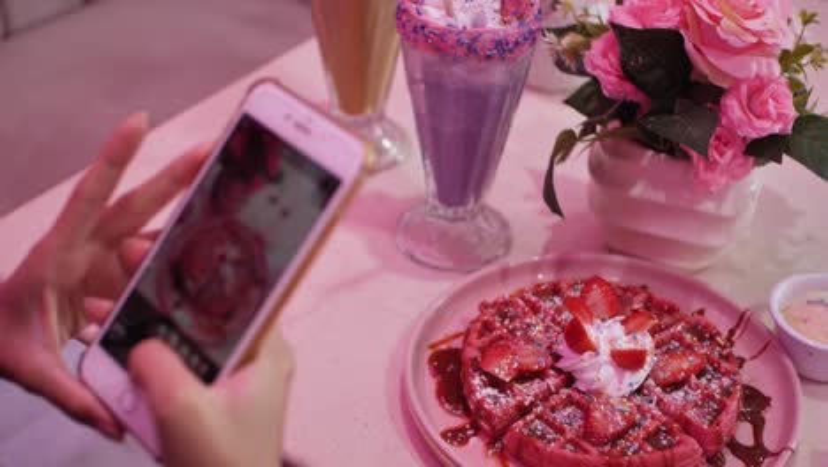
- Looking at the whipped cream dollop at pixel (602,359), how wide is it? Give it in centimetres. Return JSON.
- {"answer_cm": 5.0}
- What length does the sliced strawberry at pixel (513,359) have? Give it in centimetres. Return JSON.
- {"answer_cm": 3.7}
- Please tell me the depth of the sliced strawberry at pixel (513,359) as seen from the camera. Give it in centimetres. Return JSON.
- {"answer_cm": 75.4}
